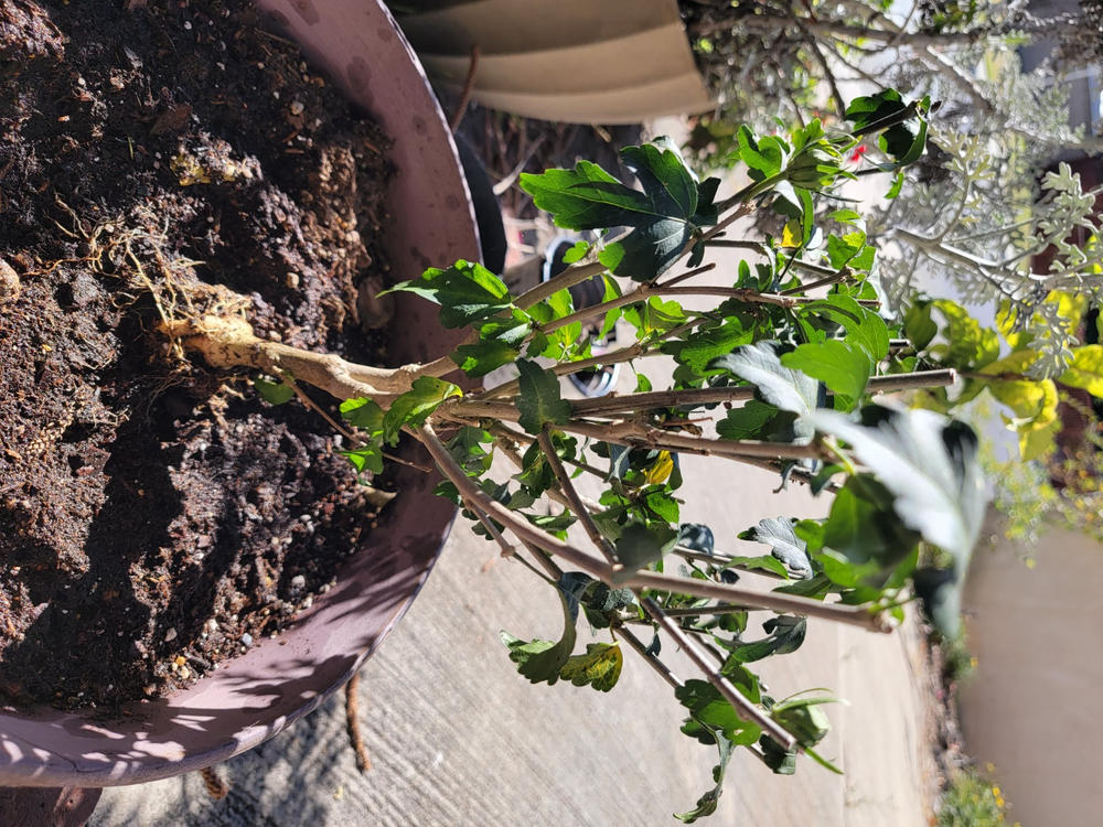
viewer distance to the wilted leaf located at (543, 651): 0.476 metres
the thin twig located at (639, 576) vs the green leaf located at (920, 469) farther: The thin twig
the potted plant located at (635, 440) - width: 0.265 metres
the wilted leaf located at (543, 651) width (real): 0.029 metres
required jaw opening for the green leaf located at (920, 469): 0.034 metres
